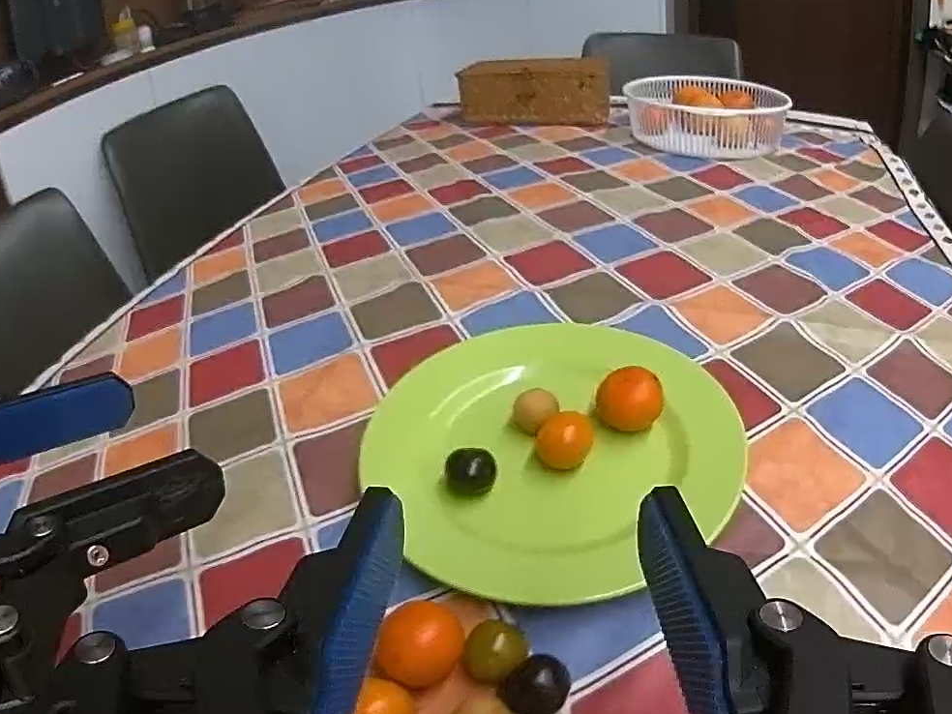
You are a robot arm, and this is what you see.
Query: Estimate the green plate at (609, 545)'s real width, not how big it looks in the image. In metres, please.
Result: approx. 0.214 metres
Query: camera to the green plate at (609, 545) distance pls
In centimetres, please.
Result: approx. 27.9 centimetres
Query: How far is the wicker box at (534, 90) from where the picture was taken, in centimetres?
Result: approx. 92.9 centimetres
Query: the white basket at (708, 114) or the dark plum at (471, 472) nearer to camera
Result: the dark plum
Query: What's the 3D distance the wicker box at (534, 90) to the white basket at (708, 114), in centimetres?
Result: approx. 30.9 centimetres
